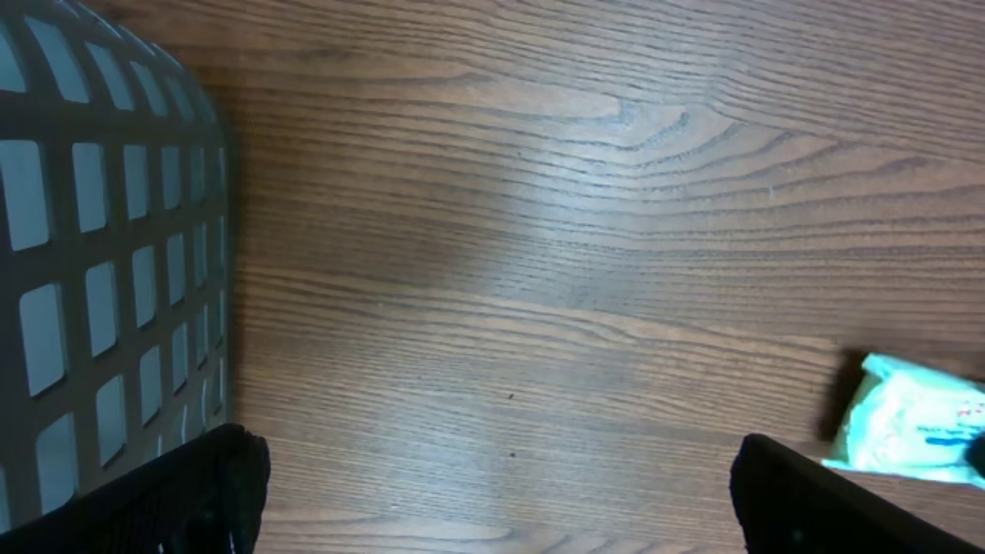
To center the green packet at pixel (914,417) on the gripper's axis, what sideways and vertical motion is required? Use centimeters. 25.8 cm right, then 13.8 cm down.
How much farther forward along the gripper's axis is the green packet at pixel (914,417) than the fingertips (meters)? Roughly 0.165 m.
